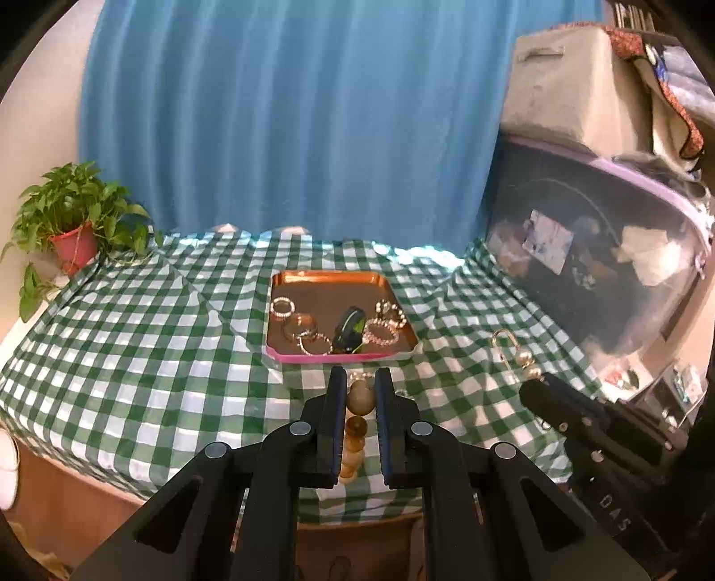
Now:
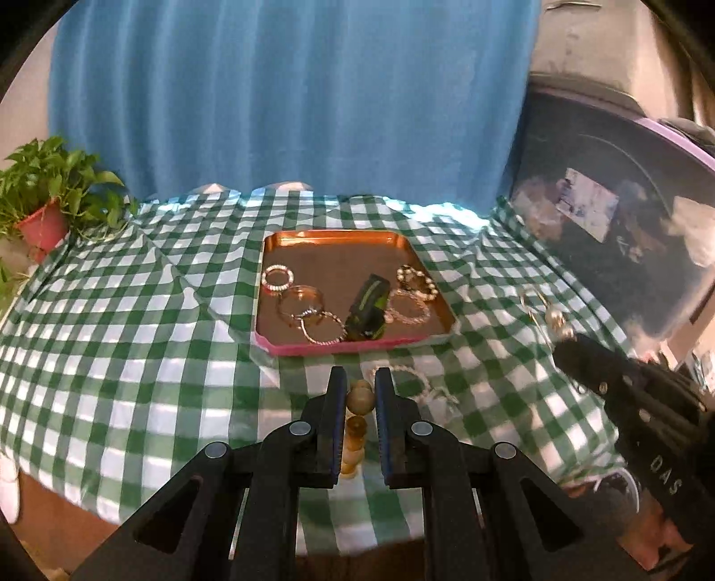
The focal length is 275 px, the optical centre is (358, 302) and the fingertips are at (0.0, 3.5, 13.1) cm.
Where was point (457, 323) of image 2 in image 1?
[420, 345]
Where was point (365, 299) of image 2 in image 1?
[345, 323]
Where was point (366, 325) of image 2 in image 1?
[347, 343]
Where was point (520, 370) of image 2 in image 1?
[470, 380]
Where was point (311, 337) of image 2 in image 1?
[307, 350]
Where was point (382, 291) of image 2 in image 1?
[359, 318]
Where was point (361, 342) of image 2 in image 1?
[343, 355]
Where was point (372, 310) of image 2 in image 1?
[351, 332]
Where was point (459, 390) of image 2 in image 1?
[416, 393]
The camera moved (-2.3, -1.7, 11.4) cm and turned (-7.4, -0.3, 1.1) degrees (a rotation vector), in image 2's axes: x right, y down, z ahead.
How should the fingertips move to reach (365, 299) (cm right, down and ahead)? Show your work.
Match in image 1: (345, 323)
Lens distortion: small
Without the rotation = (345, 323) rotated by (7.4, 0.3, -1.1) degrees = (347, 288)
Shift in x = 347 − 365 = -18 px
Pixels from centre = 347 − 358 = -11 px
Depth = (focal length × move right − pixels from centre × move ahead) / shift = (275 × (-2.3) − (-11) × 11.4) / (-18) = (-632.5 − (-125.4)) / (-18) = -507.1 / (-18) = 28.2 cm
Right of the camera = (x − centre x) × depth / focal length = (365 − 358) × 28.2 / 275 = 0.7 cm
Down from the camera = (y − centre y) × depth / focal length = (299 − 302) × 28.2 / 275 = -0.3 cm
From the fingertips = (right, down, depth) − fingertips = (0.7, -0.3, 28.2) − (0.0, 3.5, 13.1) = (0.7, -3.8, 15.1) cm
If I closed now, would that point be between the fingertips? no
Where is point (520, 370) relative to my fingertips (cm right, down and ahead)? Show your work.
Match in image 1: (470, 380)
Lens distortion: too large to triangulate
Estimated depth ≈ 29.4 cm
Right of the camera ≈ 20.4 cm
Down from the camera ≈ 8.5 cm
From the fingertips = (right, down, depth) − fingertips = (20.4, 8.5, 29.4) − (0.0, 3.5, 13.1) = (20.4, 5.0, 16.3) cm
If I closed now, would that point be between the fingertips? no
